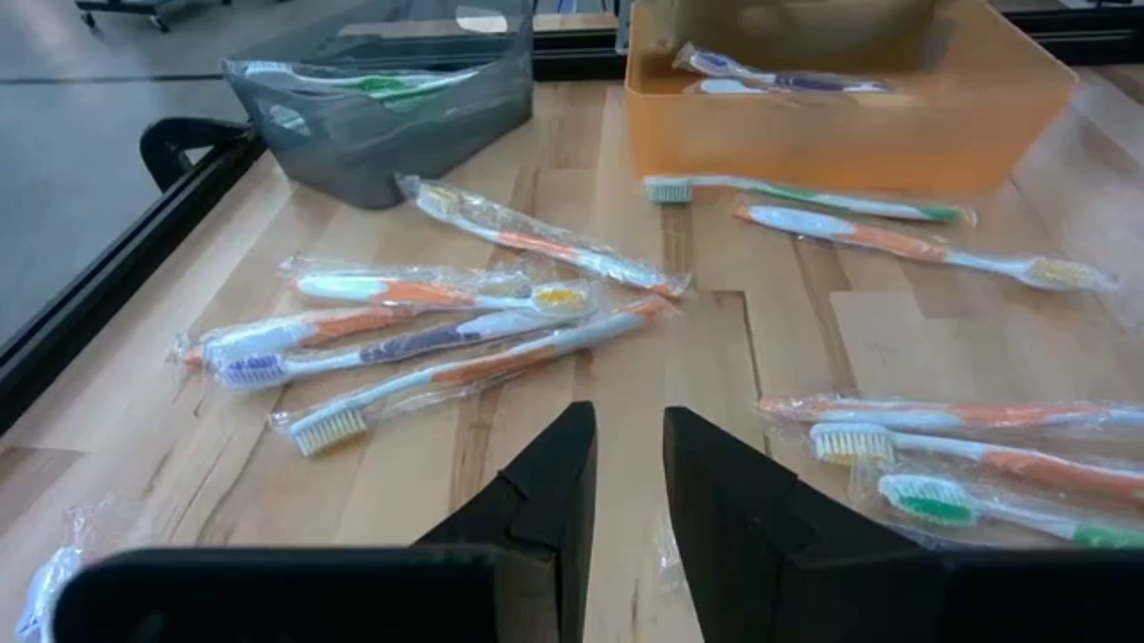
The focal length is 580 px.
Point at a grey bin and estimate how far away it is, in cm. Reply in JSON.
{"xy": [386, 108], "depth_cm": 36.8}
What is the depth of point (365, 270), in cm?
31.8
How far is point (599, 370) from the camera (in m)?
0.281
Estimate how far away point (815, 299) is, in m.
0.305
